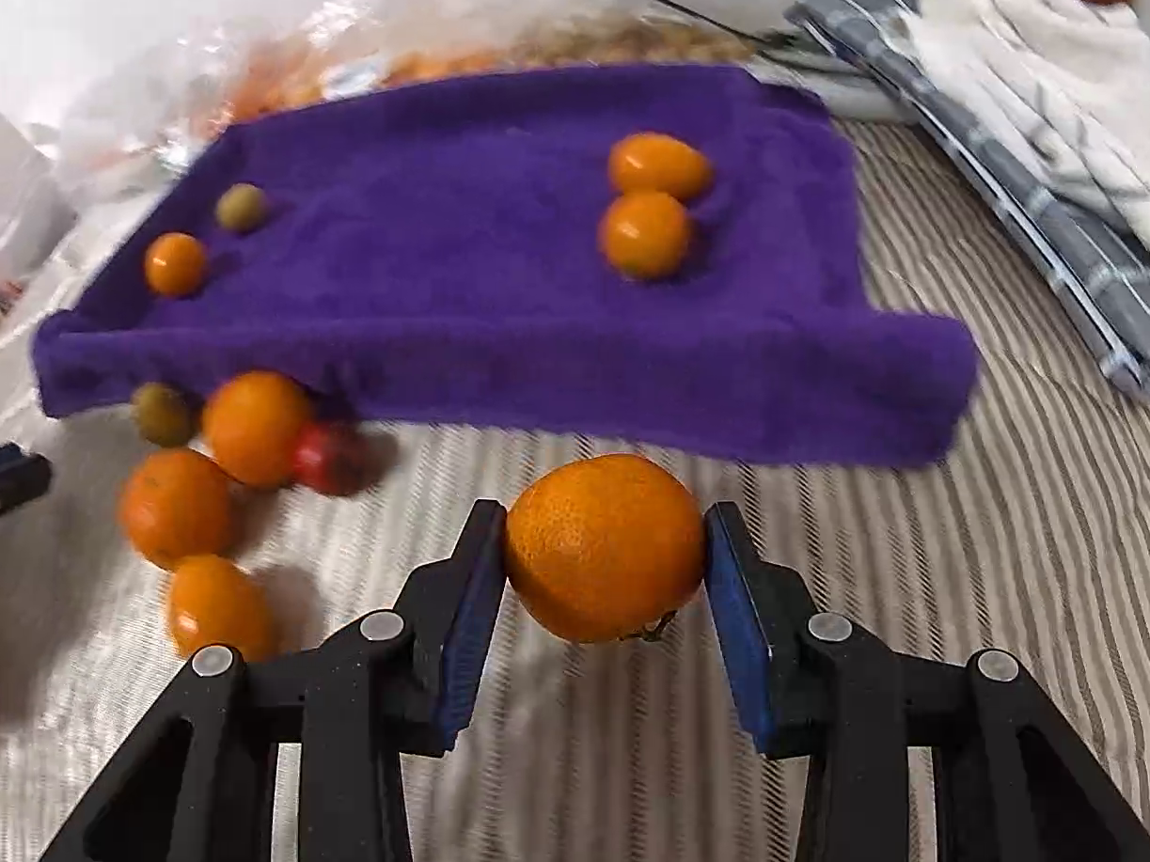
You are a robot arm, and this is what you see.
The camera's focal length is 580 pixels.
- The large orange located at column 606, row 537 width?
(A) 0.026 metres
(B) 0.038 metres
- B
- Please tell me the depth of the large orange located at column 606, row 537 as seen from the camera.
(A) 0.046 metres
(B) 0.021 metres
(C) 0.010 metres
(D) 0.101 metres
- D
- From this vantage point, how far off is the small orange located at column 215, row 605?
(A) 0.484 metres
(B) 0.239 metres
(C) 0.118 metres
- C
